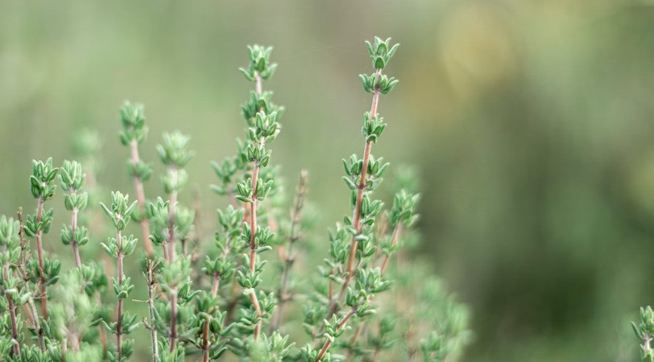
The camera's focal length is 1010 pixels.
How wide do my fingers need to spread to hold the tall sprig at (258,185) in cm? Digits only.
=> 0.9
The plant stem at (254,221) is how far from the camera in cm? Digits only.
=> 27.0
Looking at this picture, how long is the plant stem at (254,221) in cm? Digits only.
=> 7.1
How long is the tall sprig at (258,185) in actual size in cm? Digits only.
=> 7.9
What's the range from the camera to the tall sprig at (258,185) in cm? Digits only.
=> 27.0
